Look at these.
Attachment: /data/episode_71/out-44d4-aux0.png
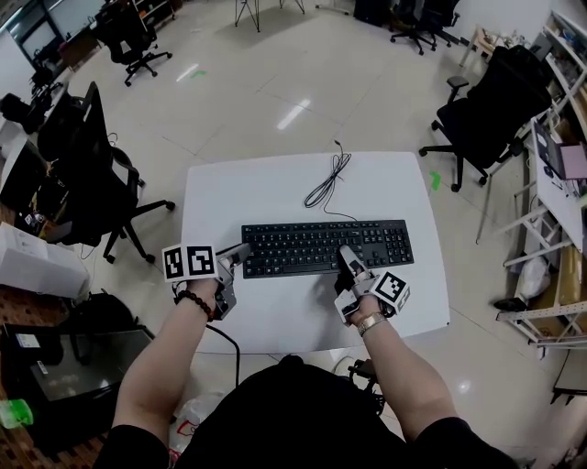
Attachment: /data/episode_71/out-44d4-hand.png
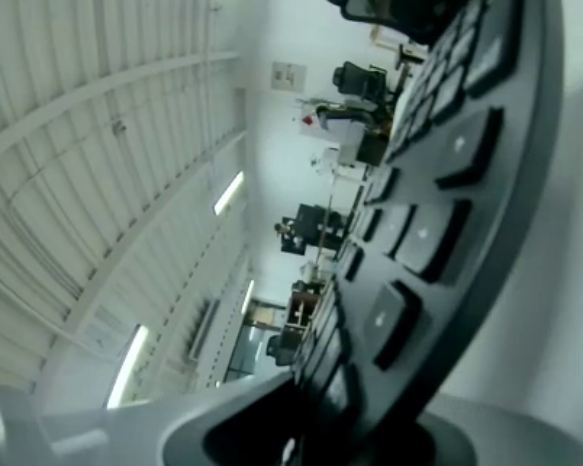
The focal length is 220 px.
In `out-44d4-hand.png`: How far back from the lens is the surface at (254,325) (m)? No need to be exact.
4.9 meters
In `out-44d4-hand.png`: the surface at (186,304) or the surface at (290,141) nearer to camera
The surface at (186,304)
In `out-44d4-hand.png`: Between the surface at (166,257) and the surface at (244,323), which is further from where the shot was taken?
The surface at (244,323)
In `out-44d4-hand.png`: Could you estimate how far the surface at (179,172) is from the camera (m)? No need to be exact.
3.0 meters
